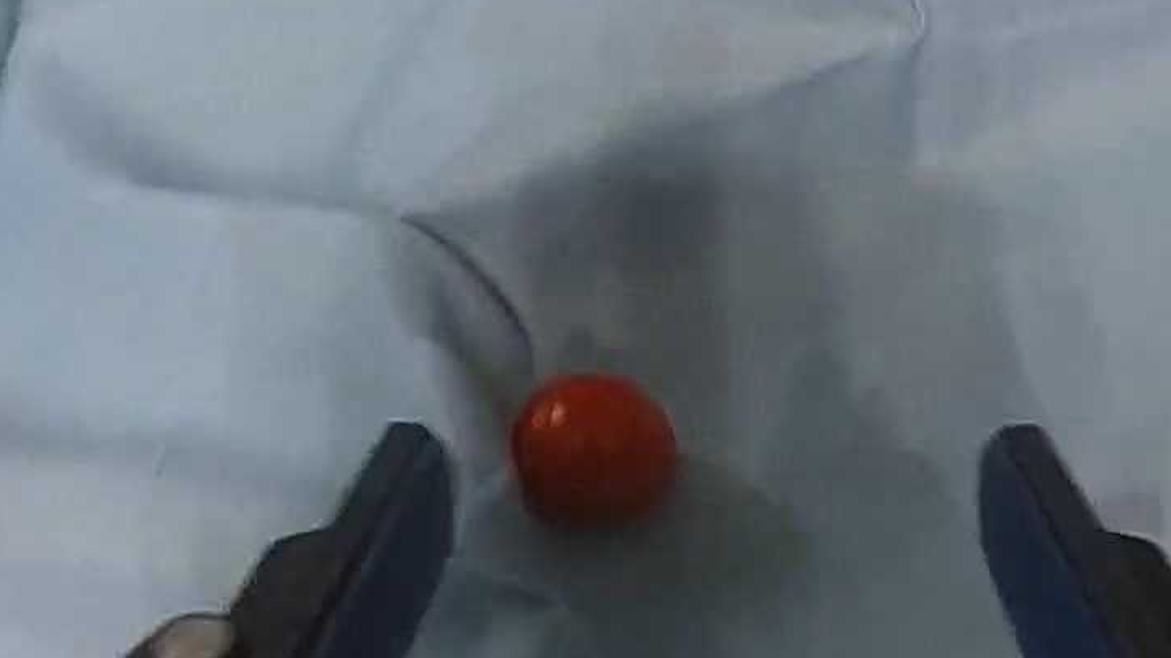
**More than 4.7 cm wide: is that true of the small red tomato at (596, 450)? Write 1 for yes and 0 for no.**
0

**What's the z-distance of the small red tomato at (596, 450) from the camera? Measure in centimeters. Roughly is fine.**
16

